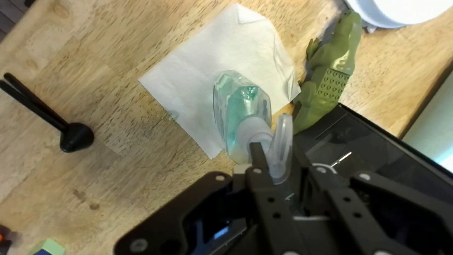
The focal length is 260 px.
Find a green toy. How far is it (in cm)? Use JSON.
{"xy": [328, 77], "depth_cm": 29.5}
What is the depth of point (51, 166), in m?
0.335
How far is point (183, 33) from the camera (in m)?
0.298
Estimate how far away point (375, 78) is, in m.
0.365
